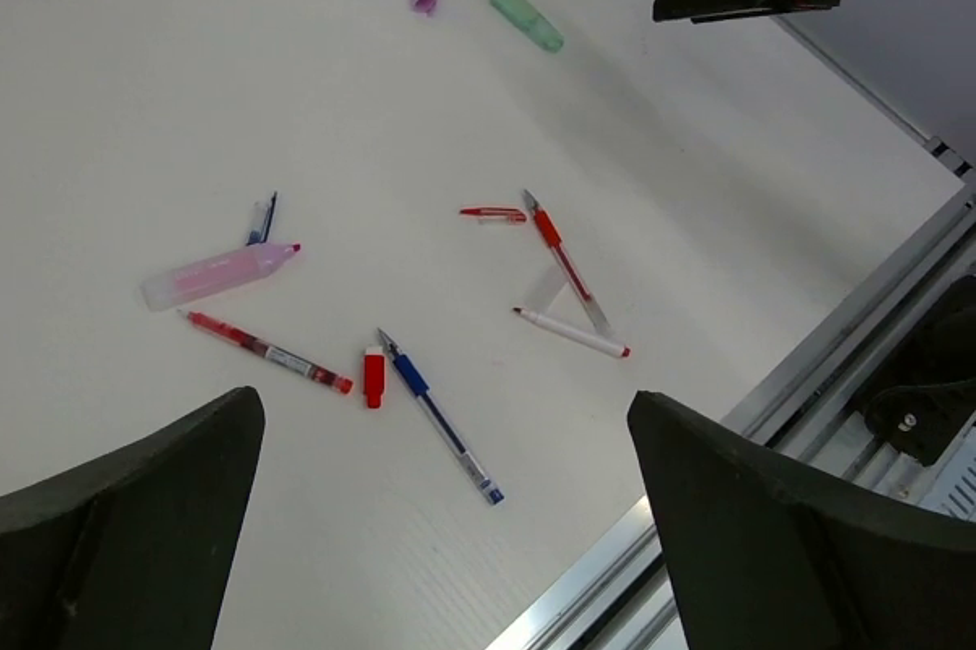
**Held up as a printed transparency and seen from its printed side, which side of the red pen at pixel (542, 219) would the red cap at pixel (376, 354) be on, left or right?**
Left

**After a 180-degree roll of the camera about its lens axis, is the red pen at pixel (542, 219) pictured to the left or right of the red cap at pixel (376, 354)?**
Left

